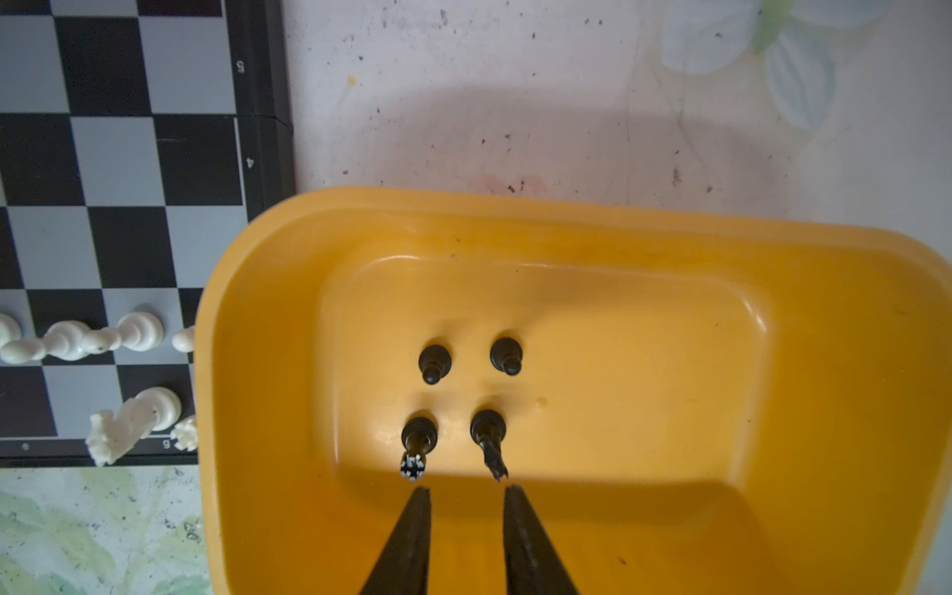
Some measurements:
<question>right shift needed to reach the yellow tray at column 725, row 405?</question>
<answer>Yep.</answer>
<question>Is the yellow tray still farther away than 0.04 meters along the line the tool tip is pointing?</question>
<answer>Yep.</answer>
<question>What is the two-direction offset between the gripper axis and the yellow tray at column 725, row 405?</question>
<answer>Right by 0.135 meters; down by 0.029 meters.</answer>
